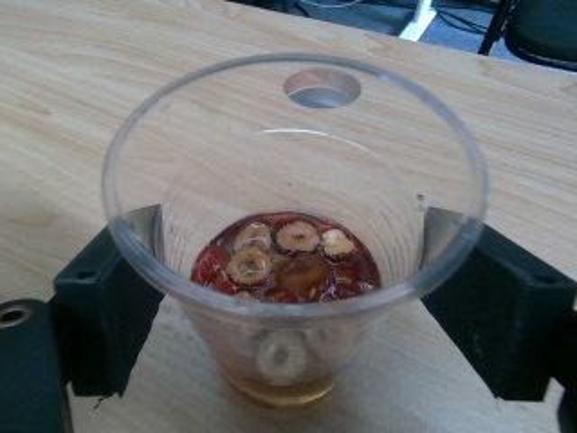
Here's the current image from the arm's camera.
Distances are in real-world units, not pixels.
point-to-point distance point (x=392, y=56)–point (x=64, y=285): 10.6 inches.
point (x=350, y=271) depth value: 3.8 inches.
measured depth of point (x=181, y=103): 3.6 inches.
range point (x=350, y=271) to point (x=502, y=251): 1.3 inches.
which nearer point (x=311, y=49) or point (x=502, y=251): Point (x=502, y=251).
point (x=572, y=116)/point (x=392, y=56) farther from lens: Point (x=392, y=56).
estimated depth of point (x=64, y=285): 2.6 inches.
